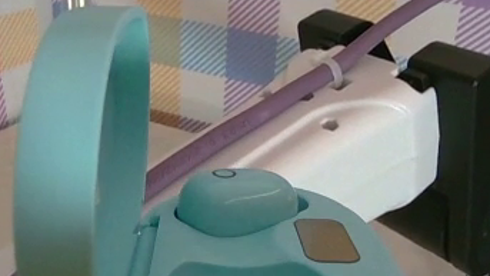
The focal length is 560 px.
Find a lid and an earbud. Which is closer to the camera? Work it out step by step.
Lid: at (85, 115), depth: about 5.3 cm
Earbud: at (225, 202), depth: about 8.8 cm
Depths: 5.3 < 8.8
Closer to the camera: lid
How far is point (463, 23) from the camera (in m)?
0.76
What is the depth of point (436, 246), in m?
0.25
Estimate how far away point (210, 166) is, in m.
0.18
